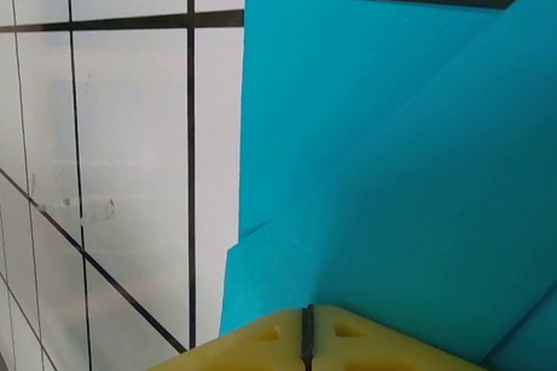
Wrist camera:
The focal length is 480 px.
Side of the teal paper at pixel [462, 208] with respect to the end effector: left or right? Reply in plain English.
Relative to the end effector, the teal paper at pixel [462, 208] falls on the right.

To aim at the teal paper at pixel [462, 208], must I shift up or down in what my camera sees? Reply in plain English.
To face the teal paper at pixel [462, 208] head-on, the arm should shift in its camera frame up.

